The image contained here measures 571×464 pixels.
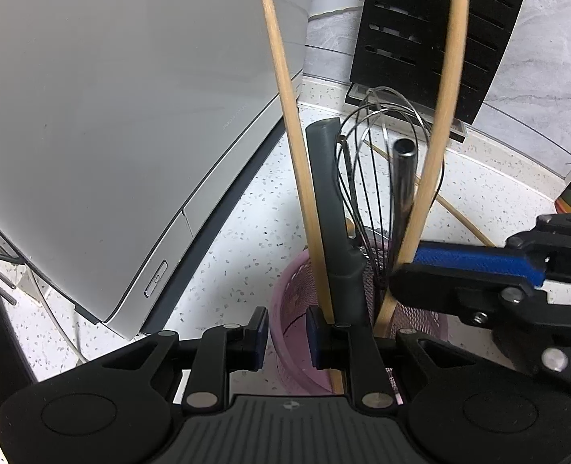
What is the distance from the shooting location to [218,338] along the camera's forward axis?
3.58 inches

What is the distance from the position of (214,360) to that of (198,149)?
0.155m

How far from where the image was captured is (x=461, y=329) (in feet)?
0.720

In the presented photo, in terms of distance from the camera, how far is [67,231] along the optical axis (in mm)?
104

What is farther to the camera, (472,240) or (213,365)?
(472,240)

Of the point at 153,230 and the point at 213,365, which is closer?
the point at 213,365

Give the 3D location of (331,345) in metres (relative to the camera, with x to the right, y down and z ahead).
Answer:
(0.016, 0.038, 0.095)

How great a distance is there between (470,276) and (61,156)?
0.516 ft

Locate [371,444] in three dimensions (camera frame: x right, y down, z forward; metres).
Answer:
(0.016, 0.040, 0.044)

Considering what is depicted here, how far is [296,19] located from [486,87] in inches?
8.85

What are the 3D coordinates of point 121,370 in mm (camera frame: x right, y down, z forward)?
(-45, 37, 65)

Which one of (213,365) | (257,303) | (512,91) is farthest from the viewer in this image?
(512,91)

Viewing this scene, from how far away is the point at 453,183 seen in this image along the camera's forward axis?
0.329m

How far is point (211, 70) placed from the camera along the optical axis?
170 millimetres

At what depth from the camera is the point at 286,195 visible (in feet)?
0.982

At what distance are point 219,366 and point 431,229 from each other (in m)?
0.273

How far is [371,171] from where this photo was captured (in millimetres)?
328

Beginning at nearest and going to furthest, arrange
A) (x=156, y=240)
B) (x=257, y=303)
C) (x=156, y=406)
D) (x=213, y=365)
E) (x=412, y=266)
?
(x=156, y=406), (x=213, y=365), (x=412, y=266), (x=156, y=240), (x=257, y=303)

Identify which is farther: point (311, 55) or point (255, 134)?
point (311, 55)

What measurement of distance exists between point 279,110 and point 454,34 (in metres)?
0.285

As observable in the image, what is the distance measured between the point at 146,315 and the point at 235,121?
0.167 meters

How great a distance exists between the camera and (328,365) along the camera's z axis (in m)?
0.095

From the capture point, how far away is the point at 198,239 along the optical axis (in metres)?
0.257
